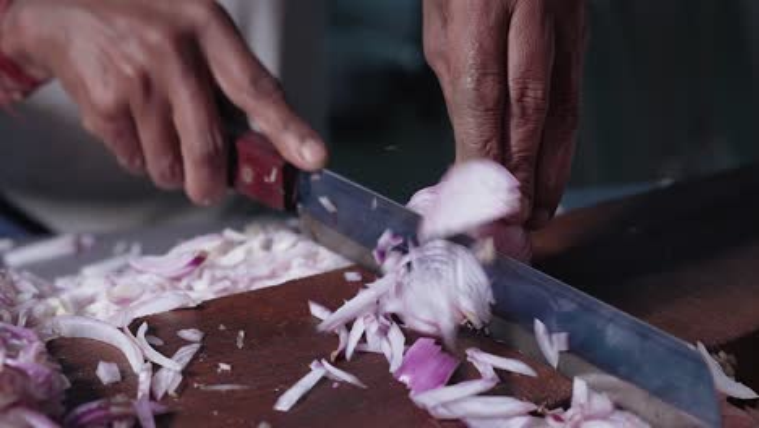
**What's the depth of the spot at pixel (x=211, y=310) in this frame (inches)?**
24

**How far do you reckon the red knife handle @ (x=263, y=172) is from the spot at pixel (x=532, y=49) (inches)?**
6

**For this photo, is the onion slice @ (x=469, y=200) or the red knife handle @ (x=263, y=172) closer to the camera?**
onion slice

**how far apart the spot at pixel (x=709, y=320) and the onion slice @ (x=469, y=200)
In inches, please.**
4

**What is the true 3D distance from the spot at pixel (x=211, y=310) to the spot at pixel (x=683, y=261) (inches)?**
9

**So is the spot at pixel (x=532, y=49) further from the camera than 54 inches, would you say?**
Nope

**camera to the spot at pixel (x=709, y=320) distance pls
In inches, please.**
24

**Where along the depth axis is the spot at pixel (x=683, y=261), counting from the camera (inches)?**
27

